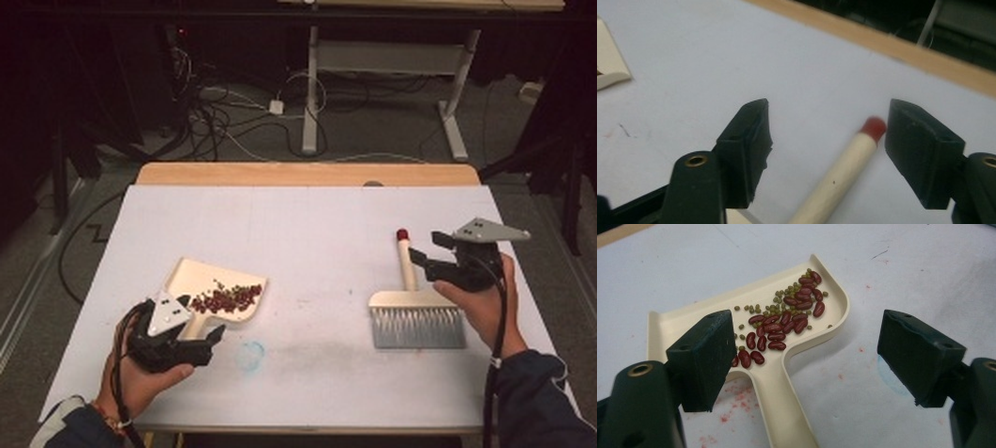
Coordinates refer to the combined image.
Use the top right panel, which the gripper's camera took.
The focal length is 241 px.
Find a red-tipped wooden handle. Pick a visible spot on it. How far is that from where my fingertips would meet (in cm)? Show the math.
Where the fingertips would meet: at (827, 124), depth: about 11.2 cm
Red-tipped wooden handle: at (834, 185), depth: about 19.1 cm
Forward = object depth - fingertip depth = 19.1 - 11.2 = 7.9 cm
Right of the fingertips: about 1.2 cm
Down from the fingertips: about 5.4 cm
Straight-line distance = sqrt(forward^2 + right^2 + down^2) = sqrt(7.9^2 + 1.2^2 + 5.4^2) = 9.6 cm
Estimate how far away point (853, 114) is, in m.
0.267
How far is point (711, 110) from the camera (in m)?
0.256
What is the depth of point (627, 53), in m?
0.316
